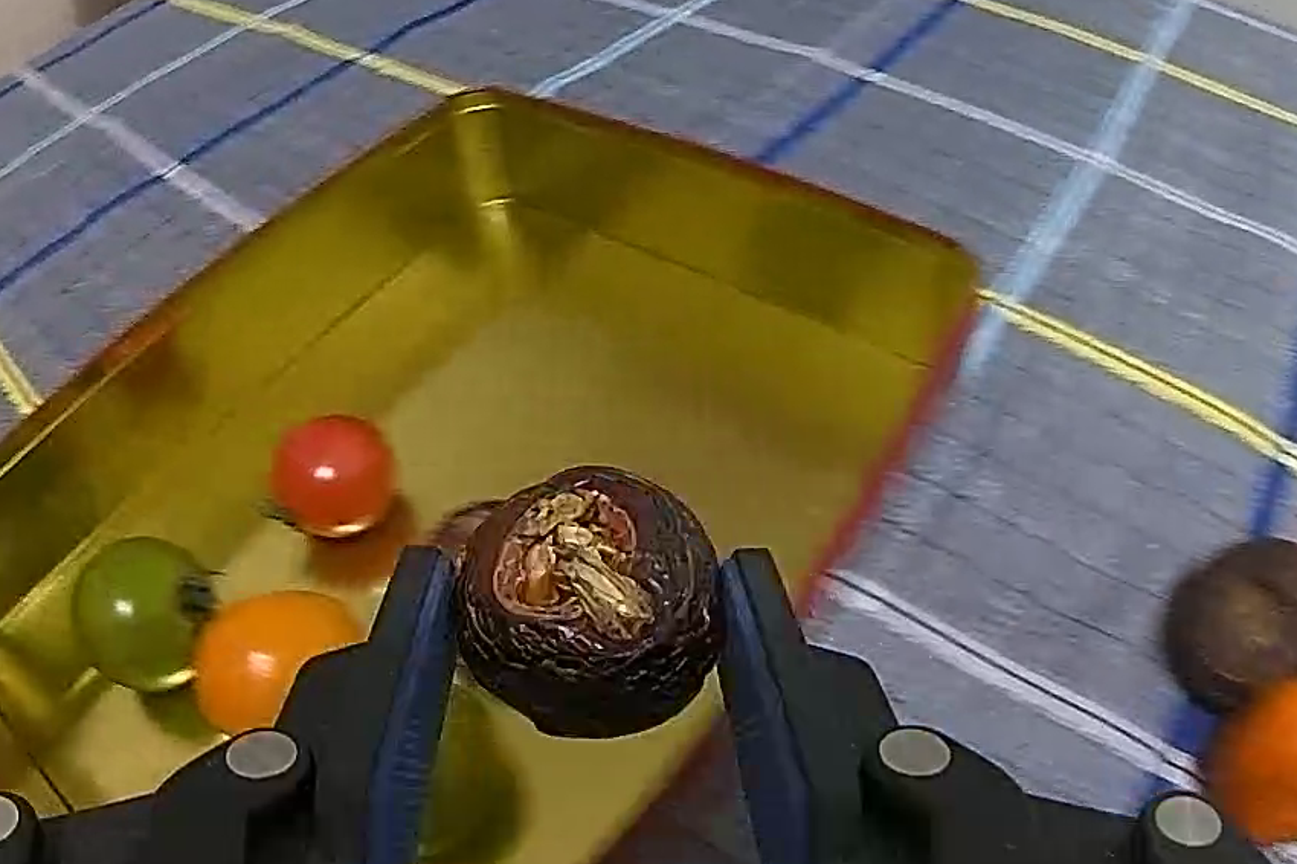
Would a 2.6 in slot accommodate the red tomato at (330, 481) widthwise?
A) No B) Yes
B
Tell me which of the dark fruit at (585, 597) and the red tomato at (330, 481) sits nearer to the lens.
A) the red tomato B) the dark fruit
B
